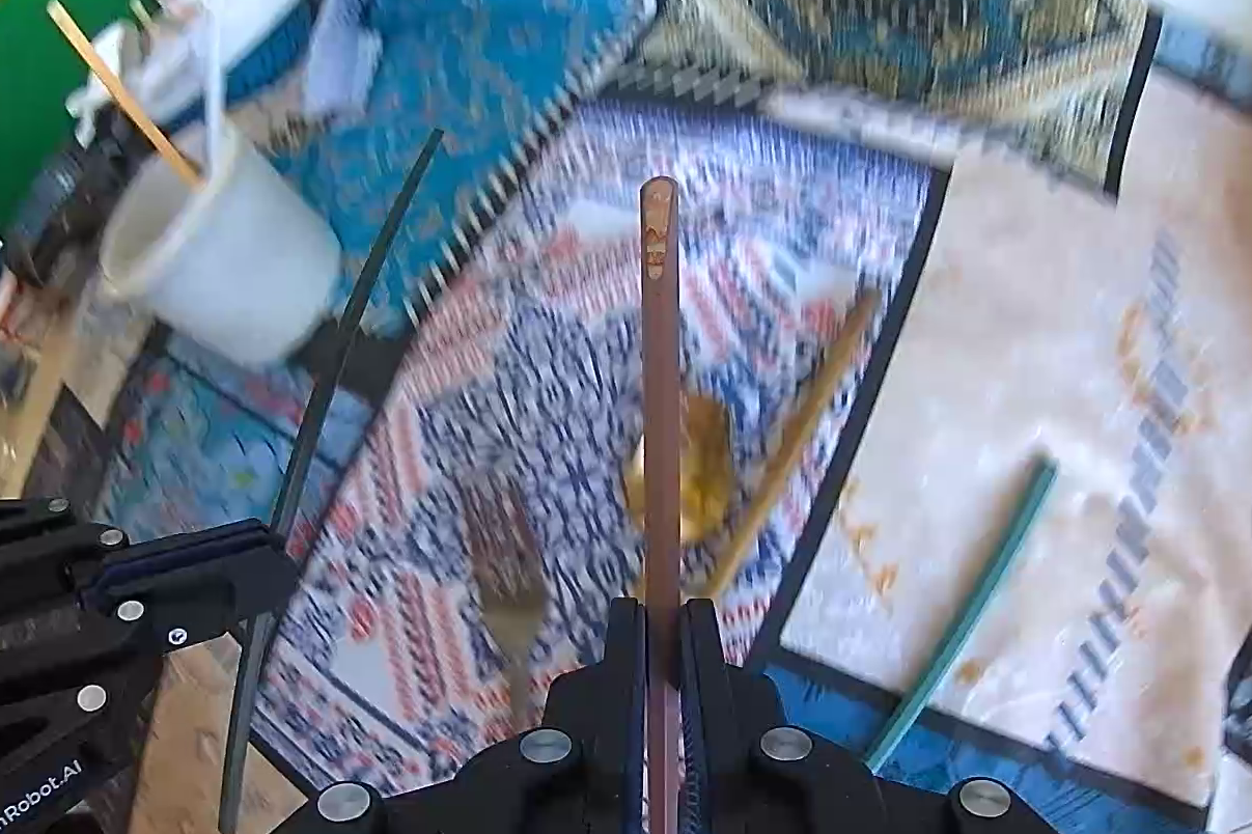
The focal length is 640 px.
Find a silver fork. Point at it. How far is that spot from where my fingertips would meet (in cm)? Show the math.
Where the fingertips would meet: at (655, 638), depth: about 12.9 cm
Silver fork: at (492, 504), depth: about 21.9 cm
Forward = object depth - fingertip depth = 21.9 - 12.9 = 9.0 cm
Right of the fingertips: about -5.6 cm
Down from the fingertips: about -2.2 cm
Straight-line distance = sqrt(forward^2 + right^2 + down^2) = sqrt(9.0^2 + (-5.6)^2 + (-2.2)^2) = 10.8 cm
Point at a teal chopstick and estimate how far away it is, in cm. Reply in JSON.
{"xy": [988, 584], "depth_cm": 17.2}
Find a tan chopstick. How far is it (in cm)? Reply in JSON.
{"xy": [175, 158], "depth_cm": 20.7}
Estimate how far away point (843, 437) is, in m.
0.197
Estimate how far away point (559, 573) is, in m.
0.206
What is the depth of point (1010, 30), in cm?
19.3
